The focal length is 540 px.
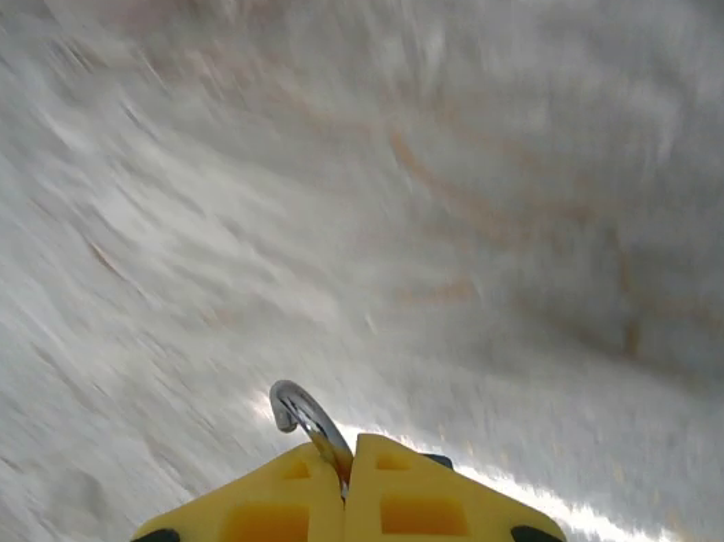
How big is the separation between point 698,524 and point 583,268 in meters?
0.068

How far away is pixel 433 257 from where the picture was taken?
0.518 ft

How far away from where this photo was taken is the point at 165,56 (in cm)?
19.2

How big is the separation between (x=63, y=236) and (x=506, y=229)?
17.8 centimetres

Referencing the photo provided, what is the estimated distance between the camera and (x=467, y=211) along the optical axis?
0.503 ft

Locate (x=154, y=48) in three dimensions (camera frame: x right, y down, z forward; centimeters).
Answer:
(-7.7, -8.2, 19.3)

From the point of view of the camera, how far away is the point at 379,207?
16.3 centimetres

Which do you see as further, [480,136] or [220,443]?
[220,443]

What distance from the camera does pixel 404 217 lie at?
0.527ft

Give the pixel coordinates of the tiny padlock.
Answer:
(302, 412)

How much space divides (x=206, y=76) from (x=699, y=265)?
0.161 metres

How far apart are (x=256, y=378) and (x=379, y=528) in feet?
0.413

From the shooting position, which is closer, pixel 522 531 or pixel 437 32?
pixel 522 531

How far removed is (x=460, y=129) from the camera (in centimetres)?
15.2

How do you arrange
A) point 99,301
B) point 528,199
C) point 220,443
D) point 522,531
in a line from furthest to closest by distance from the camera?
point 99,301, point 220,443, point 528,199, point 522,531

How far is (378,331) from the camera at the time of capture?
16.6 centimetres

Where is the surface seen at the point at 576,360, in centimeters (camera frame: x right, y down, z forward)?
(5.7, 2.4, 14.4)

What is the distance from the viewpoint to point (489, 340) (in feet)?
0.501
